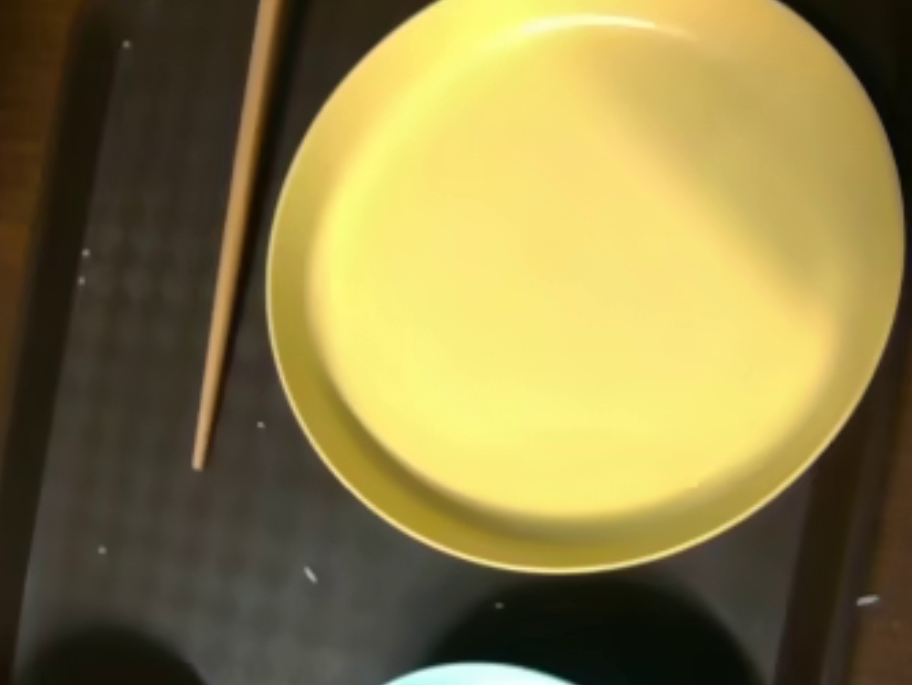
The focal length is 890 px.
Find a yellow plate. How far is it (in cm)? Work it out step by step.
Pixel: (587, 245)
Edges: (269, 267), (902, 267)
Size in the image = 902 - 269 = 633 px
Physical size ~ 18.5 cm
Depth = focal length * physical size / size in the image = 890 * 18.5 / 633 = 26.0 cm
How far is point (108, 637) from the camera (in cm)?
34.1
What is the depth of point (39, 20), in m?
0.37
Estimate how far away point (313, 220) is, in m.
0.30
